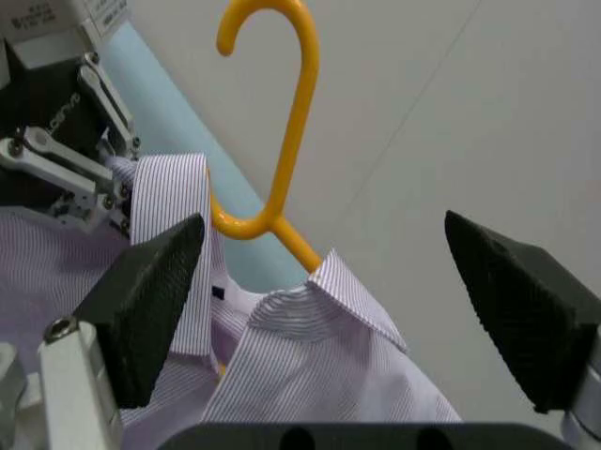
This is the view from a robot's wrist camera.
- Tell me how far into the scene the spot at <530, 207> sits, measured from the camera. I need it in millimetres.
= 469
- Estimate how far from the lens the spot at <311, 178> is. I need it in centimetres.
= 62.3
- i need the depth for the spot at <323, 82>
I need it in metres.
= 0.598
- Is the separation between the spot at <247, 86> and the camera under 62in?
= Yes
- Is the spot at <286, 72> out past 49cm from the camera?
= Yes
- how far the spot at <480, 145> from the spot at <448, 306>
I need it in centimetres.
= 20.8
